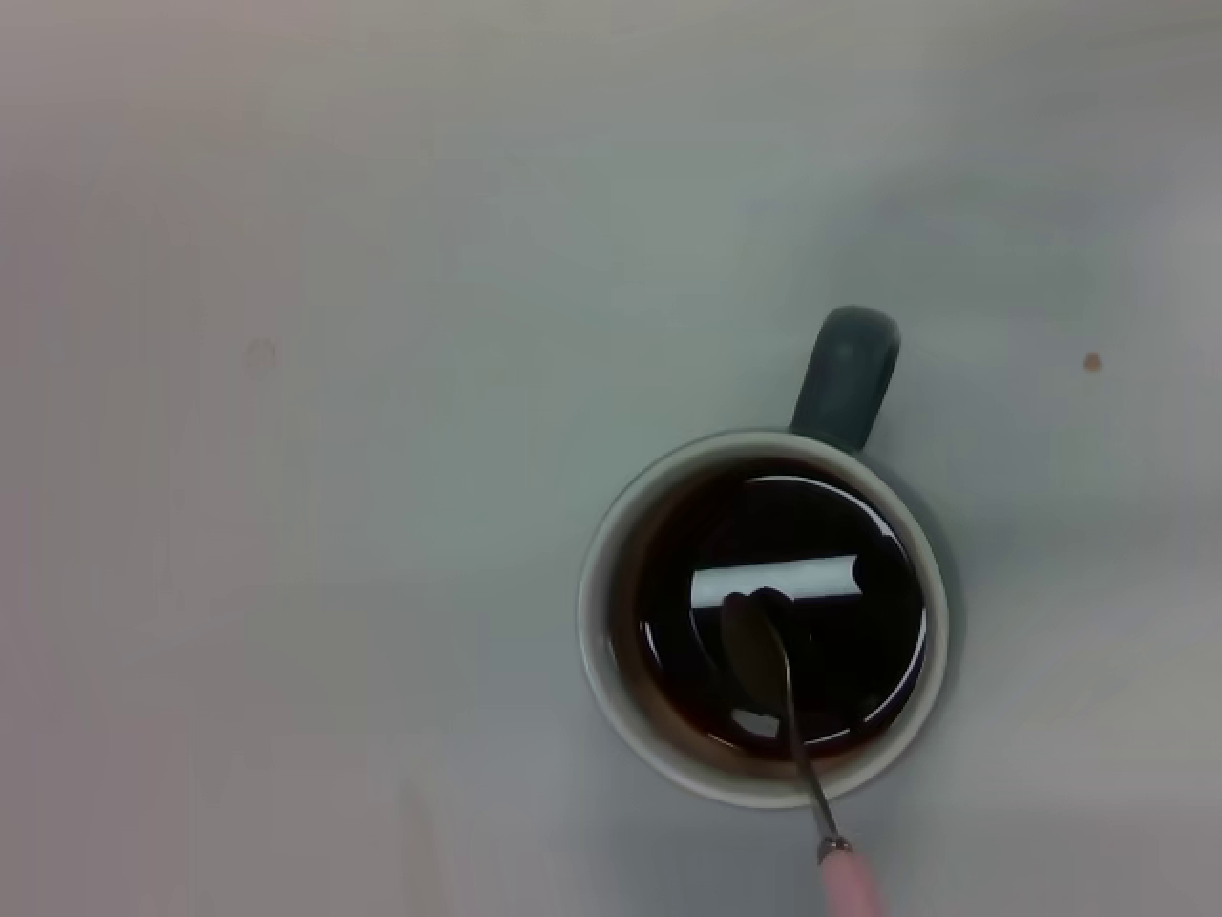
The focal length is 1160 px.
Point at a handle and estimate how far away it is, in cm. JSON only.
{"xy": [854, 354], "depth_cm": 26.7}
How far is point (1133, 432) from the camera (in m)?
0.31
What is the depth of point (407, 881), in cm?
34.6
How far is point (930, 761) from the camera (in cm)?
31.5
